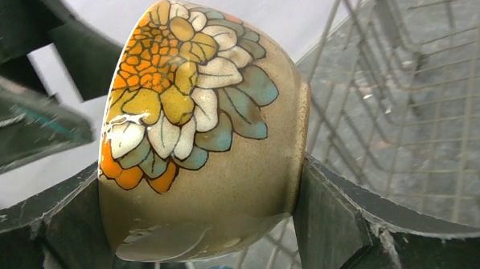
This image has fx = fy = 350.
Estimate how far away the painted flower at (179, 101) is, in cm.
11.1
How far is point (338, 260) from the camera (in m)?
0.085
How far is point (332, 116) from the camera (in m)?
0.565
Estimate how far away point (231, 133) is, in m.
0.108
